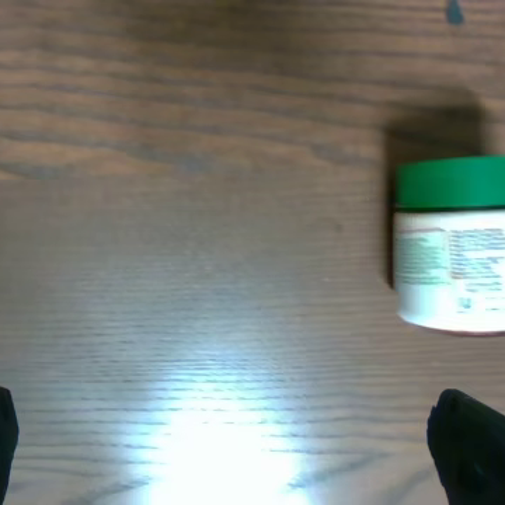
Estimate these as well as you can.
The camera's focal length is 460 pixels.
Q: Is a left pan the correct fix for the green ribbed-cap Knorr jar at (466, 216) being off-centre?
A: no
Q: If we cropped this photo down to only its right half, would the green ribbed-cap Knorr jar still be in it?
A: yes
